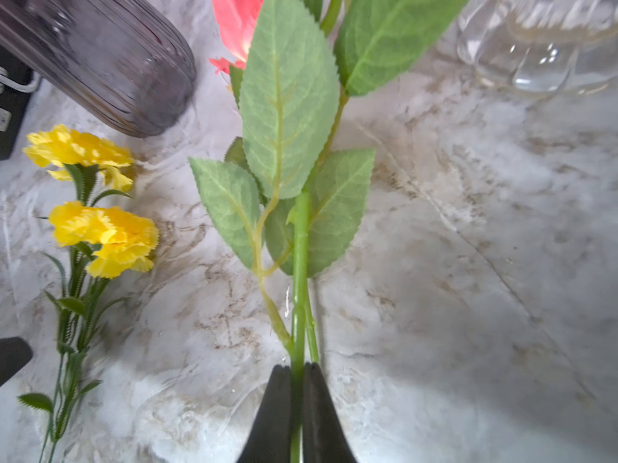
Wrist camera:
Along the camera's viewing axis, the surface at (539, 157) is 13 cm out.
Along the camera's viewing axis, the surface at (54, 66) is 18 cm out.
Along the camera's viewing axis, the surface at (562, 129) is 13 cm out.
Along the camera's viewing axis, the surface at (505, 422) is 12 cm out.
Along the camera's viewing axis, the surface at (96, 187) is 27 cm out.
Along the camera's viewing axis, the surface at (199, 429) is 17 cm out.
